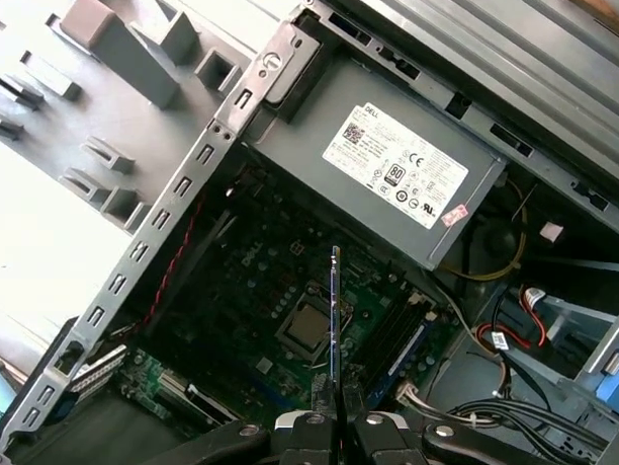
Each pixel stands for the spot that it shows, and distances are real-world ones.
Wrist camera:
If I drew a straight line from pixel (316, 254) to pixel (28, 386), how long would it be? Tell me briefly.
Around 23.6 cm.
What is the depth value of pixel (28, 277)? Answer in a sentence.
It's roughly 39.6 cm from the lens.
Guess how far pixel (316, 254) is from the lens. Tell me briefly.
Estimated at 37.9 cm.
